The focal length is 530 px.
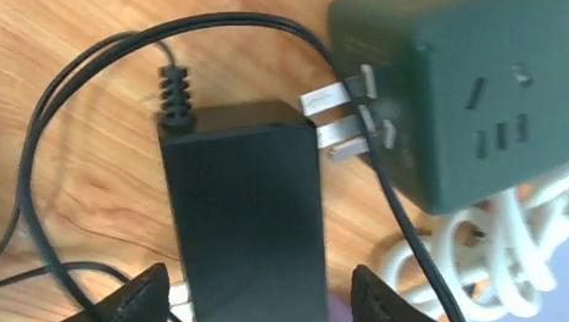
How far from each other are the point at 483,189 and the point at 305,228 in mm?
51

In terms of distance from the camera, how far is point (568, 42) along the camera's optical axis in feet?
0.44

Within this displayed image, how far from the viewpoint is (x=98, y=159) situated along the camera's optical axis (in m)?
0.16

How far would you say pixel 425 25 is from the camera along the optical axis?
0.12 meters

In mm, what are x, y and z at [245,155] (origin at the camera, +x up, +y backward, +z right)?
(1, -146, -11)

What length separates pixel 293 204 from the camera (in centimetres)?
15.3

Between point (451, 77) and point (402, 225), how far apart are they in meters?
0.08

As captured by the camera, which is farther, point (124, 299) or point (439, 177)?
point (439, 177)

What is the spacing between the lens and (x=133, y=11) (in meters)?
0.15

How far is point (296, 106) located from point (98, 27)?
0.07 meters

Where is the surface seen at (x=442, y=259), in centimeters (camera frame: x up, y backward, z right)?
(-3.7, -19.6, 6.0)

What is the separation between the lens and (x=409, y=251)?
208mm

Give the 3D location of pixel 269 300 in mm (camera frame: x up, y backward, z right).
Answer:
(-43, -160, -5)

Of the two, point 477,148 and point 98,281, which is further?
point 98,281

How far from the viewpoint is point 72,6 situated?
145mm

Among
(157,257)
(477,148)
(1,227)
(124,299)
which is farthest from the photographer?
(157,257)

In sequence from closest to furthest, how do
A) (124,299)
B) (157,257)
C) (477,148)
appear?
(124,299) → (477,148) → (157,257)

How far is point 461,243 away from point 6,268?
0.534 ft

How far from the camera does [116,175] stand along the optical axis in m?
0.17

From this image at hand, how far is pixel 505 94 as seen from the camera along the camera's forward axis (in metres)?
0.13

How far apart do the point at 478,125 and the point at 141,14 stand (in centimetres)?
9.7

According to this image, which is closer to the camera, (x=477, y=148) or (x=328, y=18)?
(x=477, y=148)

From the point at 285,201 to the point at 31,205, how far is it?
79mm
